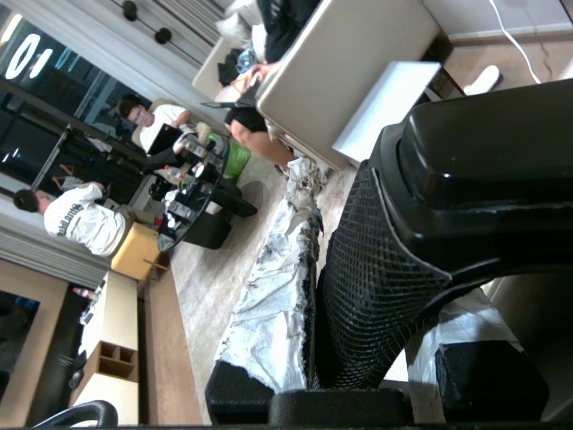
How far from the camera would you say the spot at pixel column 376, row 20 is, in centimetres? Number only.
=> 172.9
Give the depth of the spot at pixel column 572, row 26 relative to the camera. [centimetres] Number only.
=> 133.0
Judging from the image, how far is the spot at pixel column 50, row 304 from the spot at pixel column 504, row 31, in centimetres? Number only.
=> 445.0
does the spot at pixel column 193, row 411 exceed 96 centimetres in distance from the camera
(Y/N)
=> Y
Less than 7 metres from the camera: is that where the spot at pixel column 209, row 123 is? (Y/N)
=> Y
